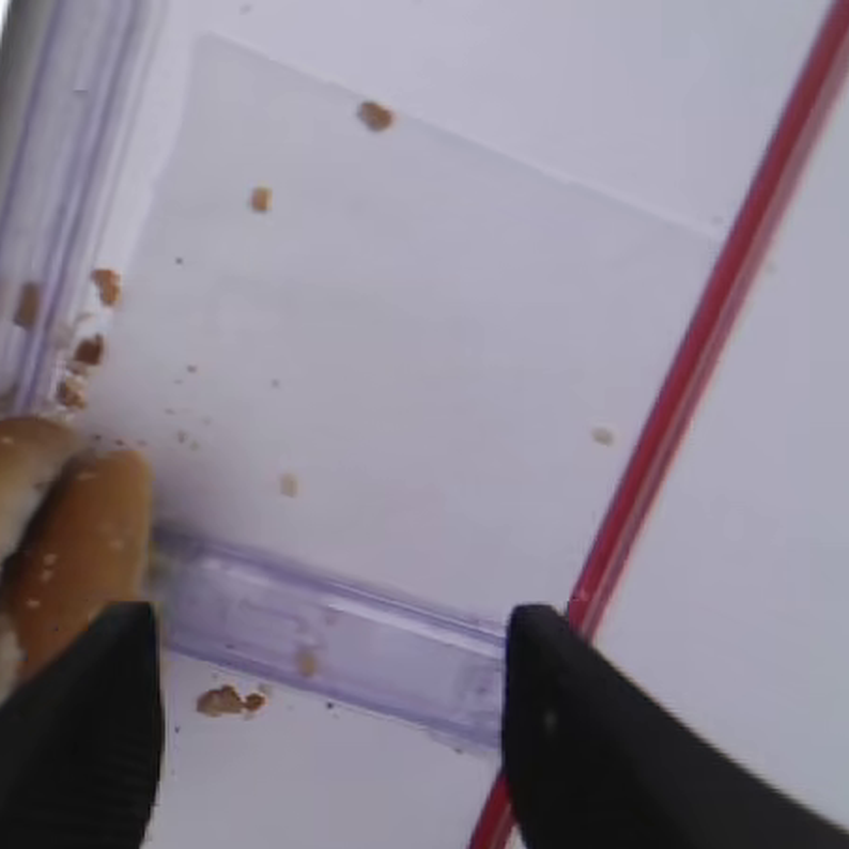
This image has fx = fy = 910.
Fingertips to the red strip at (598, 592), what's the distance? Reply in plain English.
Straight-line range from the fingertips to the red strip at (598, 592): 15.5 centimeters.

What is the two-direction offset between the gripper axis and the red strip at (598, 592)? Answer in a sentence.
In the gripper frame, pointing the fingers straight at the red strip at (598, 592) calls for a shift of 7.4 centimeters right and 6.4 centimeters down.

